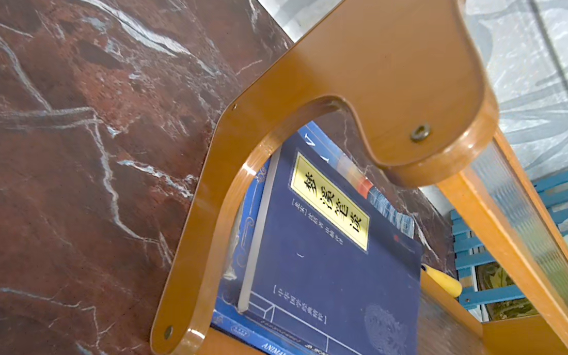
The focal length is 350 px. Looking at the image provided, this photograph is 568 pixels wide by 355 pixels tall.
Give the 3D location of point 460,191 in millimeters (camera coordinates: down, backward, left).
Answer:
(5, -120, -58)

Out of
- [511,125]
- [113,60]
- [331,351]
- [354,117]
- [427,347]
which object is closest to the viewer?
[354,117]

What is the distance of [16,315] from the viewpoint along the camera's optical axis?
13.8cm

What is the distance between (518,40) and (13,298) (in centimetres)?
57.2

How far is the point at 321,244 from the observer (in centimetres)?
24.2

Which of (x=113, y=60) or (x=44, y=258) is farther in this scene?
(x=113, y=60)

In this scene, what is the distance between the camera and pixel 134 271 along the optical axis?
0.605 feet

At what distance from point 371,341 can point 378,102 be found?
177mm

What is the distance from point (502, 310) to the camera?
58.2 centimetres

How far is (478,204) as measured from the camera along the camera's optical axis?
0.406 feet

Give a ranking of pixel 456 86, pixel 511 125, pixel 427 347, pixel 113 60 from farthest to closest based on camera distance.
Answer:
pixel 511 125
pixel 427 347
pixel 113 60
pixel 456 86

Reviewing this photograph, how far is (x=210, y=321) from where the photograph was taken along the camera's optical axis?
0.160 metres

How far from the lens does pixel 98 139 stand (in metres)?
0.201

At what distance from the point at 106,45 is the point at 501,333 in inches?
22.64

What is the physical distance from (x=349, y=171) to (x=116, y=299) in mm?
214

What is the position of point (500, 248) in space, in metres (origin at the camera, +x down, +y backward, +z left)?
(0.026, -0.139, -0.083)

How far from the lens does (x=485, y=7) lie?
1.490ft

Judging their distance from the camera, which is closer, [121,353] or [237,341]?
[121,353]

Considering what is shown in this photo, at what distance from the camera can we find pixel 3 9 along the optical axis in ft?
0.626

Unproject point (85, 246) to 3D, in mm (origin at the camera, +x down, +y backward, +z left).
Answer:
(34, -171, 103)

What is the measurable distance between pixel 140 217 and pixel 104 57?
10.5 centimetres

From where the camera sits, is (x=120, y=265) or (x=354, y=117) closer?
(x=354, y=117)

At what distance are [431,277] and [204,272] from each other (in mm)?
371
